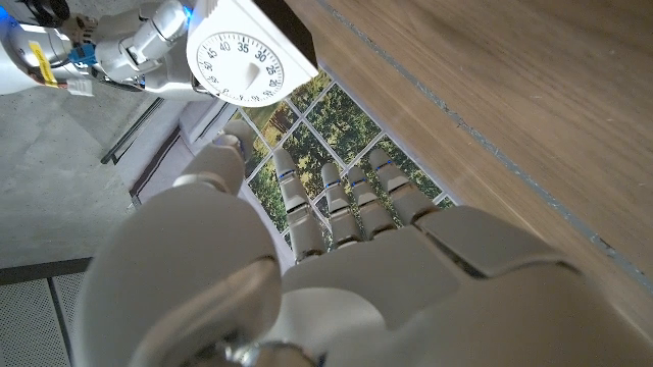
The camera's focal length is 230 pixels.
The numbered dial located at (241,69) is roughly 6.2 centimeters across.
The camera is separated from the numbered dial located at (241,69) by 17.7 centimeters.
